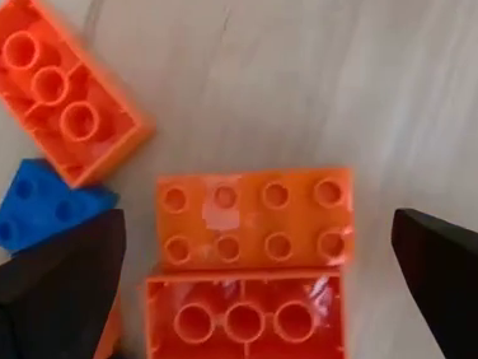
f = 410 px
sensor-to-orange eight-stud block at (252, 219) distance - 12.9cm.
